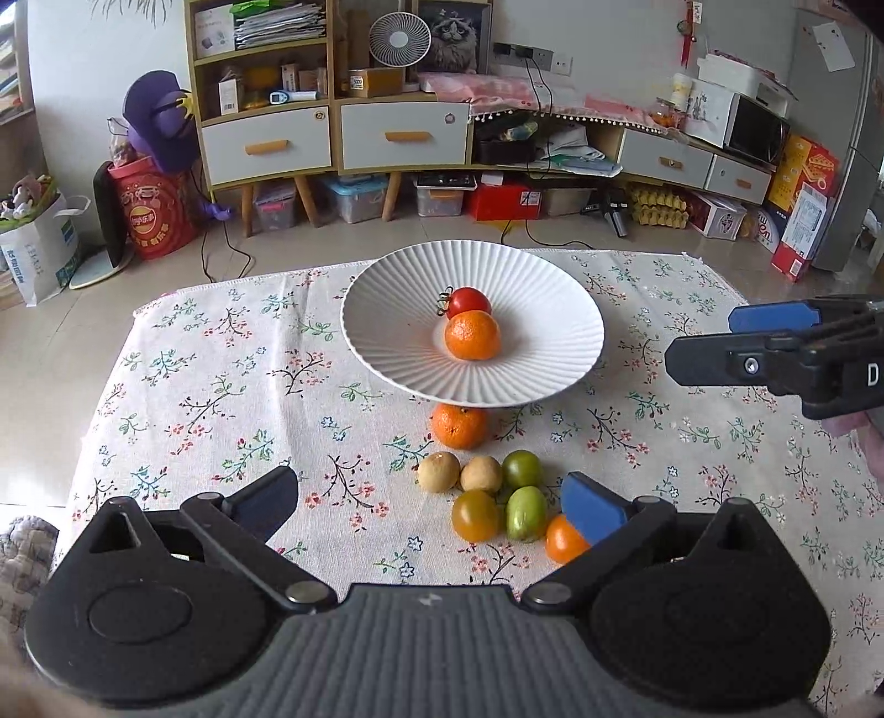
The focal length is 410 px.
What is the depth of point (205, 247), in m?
1.102
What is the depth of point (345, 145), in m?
0.992
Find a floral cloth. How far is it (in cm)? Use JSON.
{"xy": [237, 380], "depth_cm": 31.6}
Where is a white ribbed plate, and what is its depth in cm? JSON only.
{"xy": [547, 317], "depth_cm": 34.6}
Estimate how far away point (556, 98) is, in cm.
100.0
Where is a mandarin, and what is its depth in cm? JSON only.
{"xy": [474, 332], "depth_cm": 30.3}
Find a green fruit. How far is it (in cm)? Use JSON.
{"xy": [526, 507], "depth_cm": 22.7}
